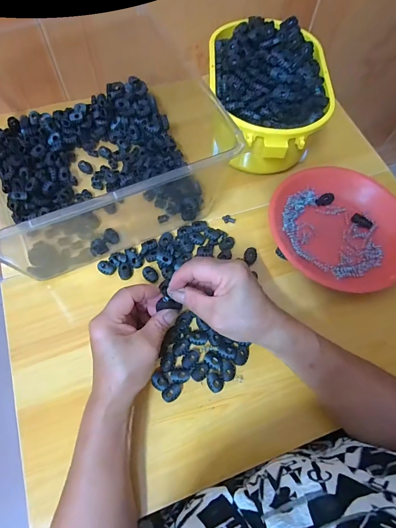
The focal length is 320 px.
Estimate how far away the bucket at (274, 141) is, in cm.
47.2
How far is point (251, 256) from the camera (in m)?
0.42
